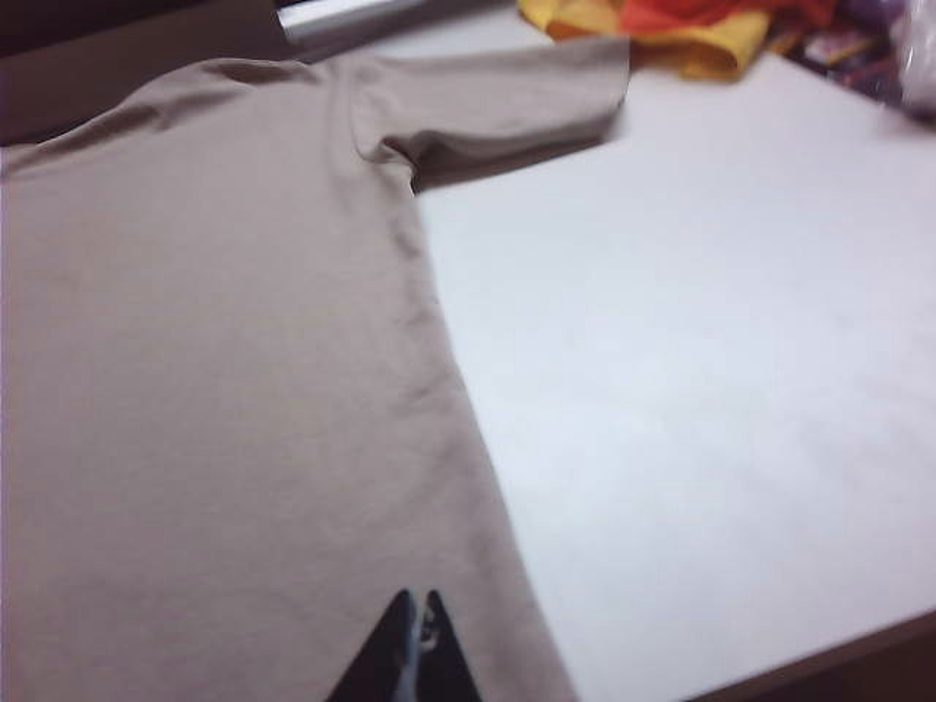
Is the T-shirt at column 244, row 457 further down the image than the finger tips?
no
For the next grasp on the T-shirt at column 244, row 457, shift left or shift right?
left
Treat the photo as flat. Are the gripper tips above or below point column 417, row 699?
above
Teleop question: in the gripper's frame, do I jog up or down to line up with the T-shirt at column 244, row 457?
down
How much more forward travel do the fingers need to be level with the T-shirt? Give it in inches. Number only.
7.0
